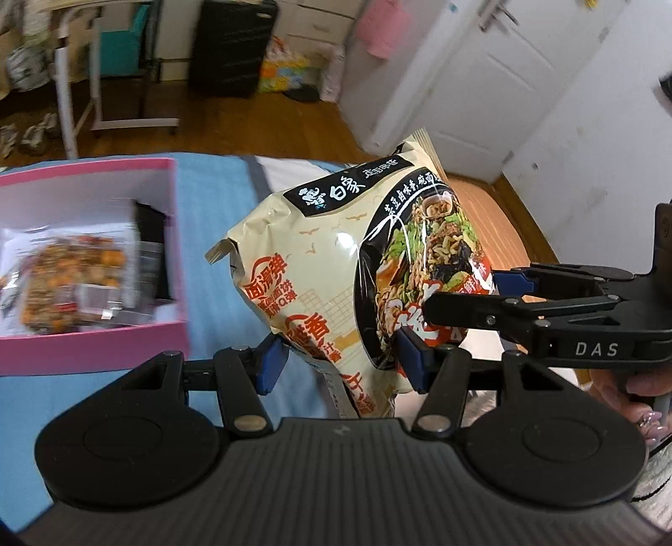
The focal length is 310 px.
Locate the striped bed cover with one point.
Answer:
(219, 235)

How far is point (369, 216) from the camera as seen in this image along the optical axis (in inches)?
6.07

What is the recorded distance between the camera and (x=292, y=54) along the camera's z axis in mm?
1408

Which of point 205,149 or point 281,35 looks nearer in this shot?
point 205,149

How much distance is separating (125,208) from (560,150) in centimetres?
196.2

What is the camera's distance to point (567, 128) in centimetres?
132.2

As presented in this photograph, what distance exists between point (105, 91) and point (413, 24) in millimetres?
1443

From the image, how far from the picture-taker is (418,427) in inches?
2.37

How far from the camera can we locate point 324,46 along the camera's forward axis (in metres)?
1.453

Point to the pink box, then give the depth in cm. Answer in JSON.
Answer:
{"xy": [168, 332], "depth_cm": 23.5}

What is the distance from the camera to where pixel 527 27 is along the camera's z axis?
3.005 feet

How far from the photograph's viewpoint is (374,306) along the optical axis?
14.5cm

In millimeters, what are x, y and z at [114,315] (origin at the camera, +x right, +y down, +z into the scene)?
(-233, 58, 258)

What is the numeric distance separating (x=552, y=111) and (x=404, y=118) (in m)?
0.991

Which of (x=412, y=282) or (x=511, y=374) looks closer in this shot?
(x=511, y=374)

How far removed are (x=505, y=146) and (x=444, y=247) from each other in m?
1.824

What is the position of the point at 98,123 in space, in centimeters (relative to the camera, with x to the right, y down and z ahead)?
(-94.7, -53.3, 86.8)

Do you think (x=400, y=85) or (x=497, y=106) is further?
(x=497, y=106)

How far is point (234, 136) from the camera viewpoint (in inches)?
47.07
